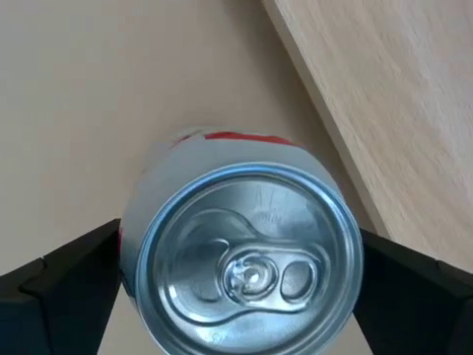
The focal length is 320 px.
Input: Please estimate the fingertips' distance from the can at column 240, row 258. In centimetres, please. Answer in a sentence.
Output: I estimate 2.9 cm.
